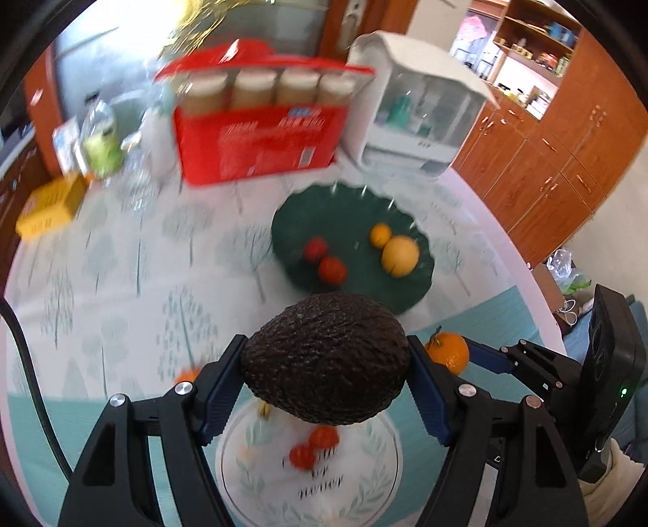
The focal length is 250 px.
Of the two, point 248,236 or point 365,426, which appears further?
point 248,236

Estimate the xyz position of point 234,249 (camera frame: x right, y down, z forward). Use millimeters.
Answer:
(-120, -34, 324)

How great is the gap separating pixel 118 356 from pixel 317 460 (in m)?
0.257

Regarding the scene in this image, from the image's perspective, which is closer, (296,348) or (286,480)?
(296,348)

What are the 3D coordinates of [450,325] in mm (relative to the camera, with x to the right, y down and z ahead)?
(192, 76, 333)

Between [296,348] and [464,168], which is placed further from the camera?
[464,168]

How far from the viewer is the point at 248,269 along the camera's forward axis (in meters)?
0.314

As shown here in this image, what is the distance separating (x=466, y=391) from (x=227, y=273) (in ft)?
0.964

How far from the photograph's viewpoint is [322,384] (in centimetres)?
8.7

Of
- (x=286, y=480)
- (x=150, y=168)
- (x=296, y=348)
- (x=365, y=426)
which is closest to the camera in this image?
(x=296, y=348)

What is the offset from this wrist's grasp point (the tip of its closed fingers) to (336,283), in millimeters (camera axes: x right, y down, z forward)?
(17, -24, 178)

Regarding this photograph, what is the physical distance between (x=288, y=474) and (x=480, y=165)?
220.5 cm

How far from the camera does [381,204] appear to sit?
40.8cm

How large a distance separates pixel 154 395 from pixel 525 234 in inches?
82.40

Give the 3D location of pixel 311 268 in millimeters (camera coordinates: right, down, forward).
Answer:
(-14, -7, 320)

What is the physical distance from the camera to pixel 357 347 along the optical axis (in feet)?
0.296

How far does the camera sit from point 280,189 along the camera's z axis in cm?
40.6

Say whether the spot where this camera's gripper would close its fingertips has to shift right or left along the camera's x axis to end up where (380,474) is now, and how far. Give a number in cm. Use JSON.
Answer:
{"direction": "right", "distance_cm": 6.5}

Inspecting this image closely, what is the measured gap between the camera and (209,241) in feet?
1.057

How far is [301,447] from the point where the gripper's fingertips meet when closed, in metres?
0.153

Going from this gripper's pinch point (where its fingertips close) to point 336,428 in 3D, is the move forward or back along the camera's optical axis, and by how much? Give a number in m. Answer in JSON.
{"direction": "forward", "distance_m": 0.096}

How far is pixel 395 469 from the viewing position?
21.3cm

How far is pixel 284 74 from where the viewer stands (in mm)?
269

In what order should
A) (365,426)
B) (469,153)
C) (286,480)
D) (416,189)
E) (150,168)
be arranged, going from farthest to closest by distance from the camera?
1. (469,153)
2. (416,189)
3. (150,168)
4. (365,426)
5. (286,480)

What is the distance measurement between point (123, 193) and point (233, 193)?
202 millimetres

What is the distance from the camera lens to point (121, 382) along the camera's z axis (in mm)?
196

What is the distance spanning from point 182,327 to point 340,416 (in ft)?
0.775
